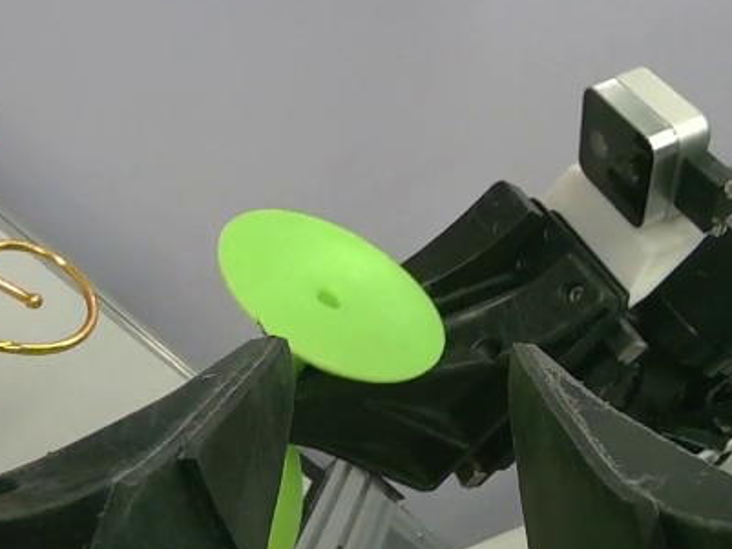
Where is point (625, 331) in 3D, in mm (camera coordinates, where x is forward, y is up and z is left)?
(231, -19, -86)

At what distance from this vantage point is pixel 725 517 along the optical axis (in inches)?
2.36

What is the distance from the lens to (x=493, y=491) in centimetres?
84.4

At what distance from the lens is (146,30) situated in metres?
0.76

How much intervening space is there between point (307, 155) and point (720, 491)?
0.73 metres

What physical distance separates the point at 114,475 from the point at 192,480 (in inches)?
0.52

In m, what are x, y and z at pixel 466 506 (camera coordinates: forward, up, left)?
(0.860, -0.281, -0.122)

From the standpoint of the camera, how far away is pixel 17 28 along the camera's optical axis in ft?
2.57

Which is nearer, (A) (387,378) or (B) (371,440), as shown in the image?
(A) (387,378)

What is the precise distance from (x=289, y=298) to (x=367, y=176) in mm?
589

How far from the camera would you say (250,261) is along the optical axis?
0.20 m

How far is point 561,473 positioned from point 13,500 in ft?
0.20

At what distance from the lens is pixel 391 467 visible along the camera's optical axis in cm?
25.3

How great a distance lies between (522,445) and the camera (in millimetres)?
121

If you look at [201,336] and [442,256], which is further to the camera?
[201,336]

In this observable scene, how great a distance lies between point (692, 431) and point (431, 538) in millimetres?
601

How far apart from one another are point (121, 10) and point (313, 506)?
0.56 m

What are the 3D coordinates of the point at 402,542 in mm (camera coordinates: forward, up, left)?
(824, -310, -43)

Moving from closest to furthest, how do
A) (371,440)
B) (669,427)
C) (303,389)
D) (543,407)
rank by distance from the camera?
(543,407) → (303,389) → (371,440) → (669,427)

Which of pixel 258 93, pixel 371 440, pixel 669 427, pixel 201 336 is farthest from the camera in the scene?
pixel 201 336

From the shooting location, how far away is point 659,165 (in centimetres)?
22.0

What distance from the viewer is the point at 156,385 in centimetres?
75.7

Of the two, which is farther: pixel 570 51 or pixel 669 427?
pixel 570 51
